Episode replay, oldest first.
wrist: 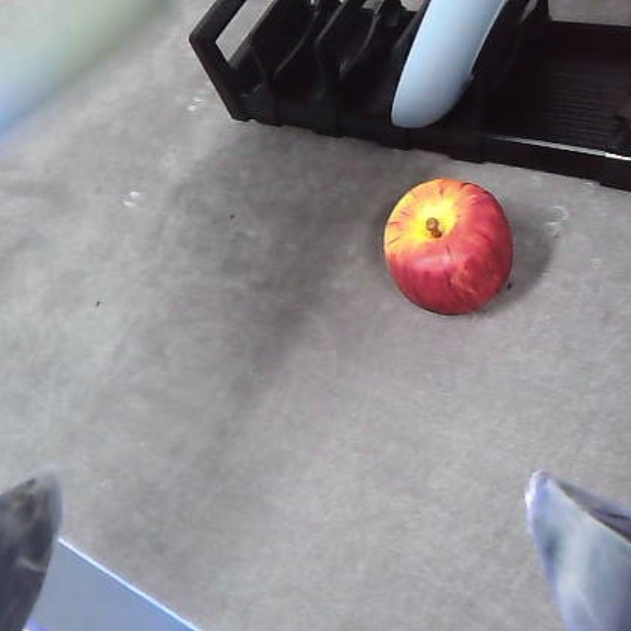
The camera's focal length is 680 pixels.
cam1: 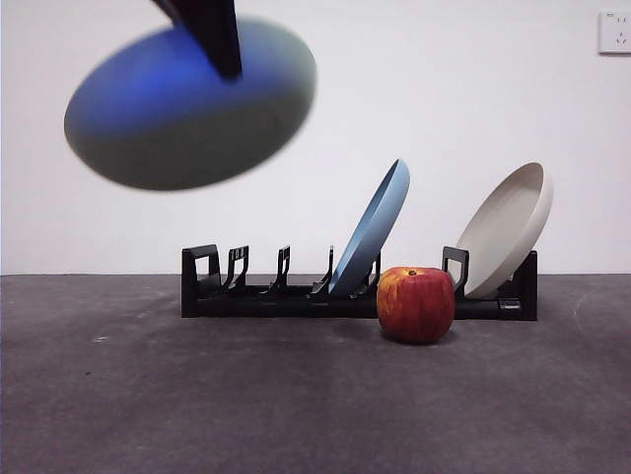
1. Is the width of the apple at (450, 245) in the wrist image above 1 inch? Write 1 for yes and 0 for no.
1
